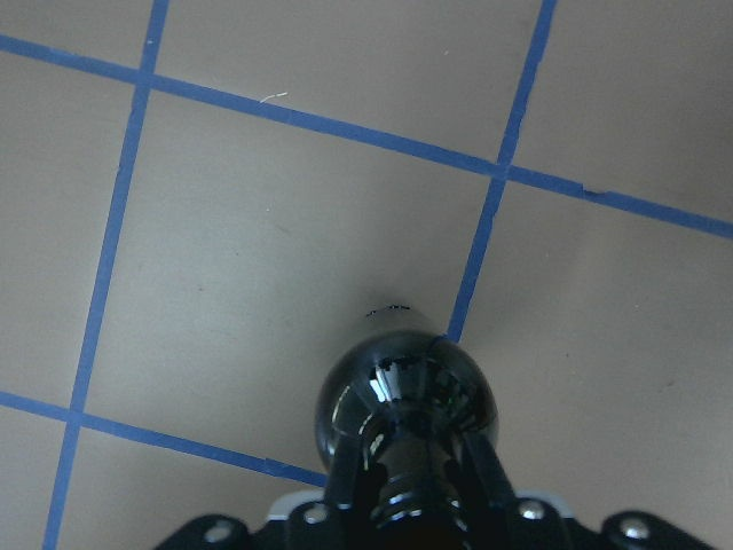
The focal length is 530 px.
Q: Point x=9, y=511 is how far from the camera? No need to be exact.
A: 385 millimetres
Q: What's the camera depth reading for point x=531, y=364? No need to be exact.
A: 364 millimetres
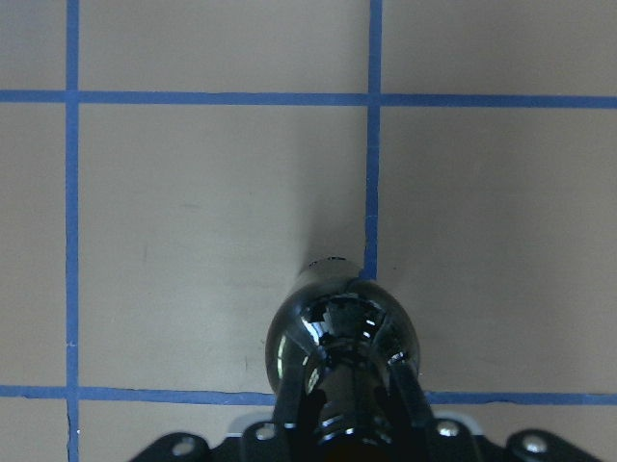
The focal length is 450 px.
Q: Point x=296, y=266 is how far from the camera? No need to be exact.
A: 359 millimetres
Q: What's the camera depth reading for point x=506, y=150? No need to be exact.
A: 355 millimetres
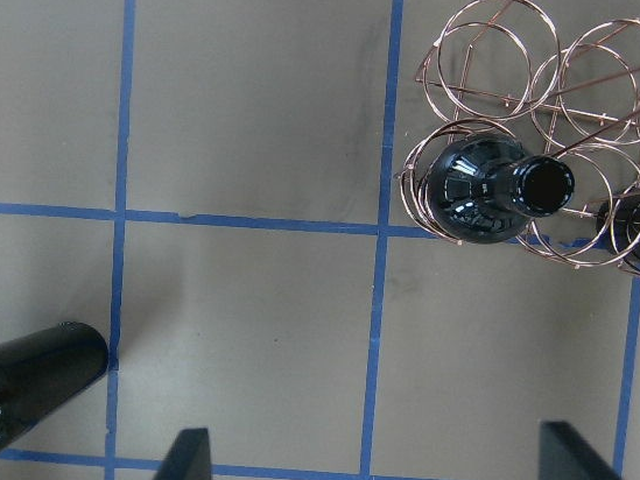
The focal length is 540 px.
Q: Point x=572, y=320 is how far from the camera? No need to be exact.
A: 500 millimetres
Q: What's the camera depth reading for point x=253, y=421? No need to be exact.
A: 518 millimetres
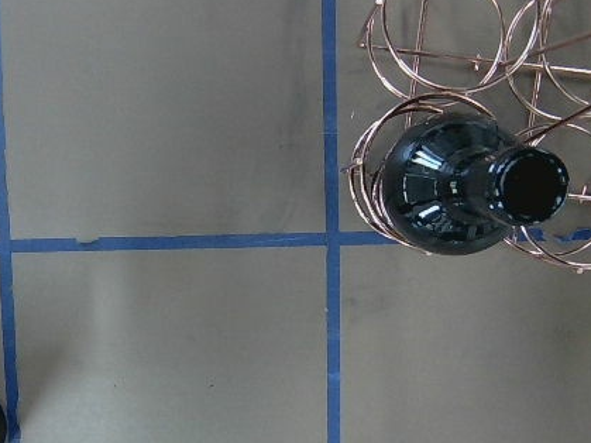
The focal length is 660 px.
Q: Point x=488, y=344 is how far from the camera? No need to be exact.
A: 491 millimetres
Q: What's the camera depth reading for point x=487, y=52? No need to be exact.
A: 484 millimetres
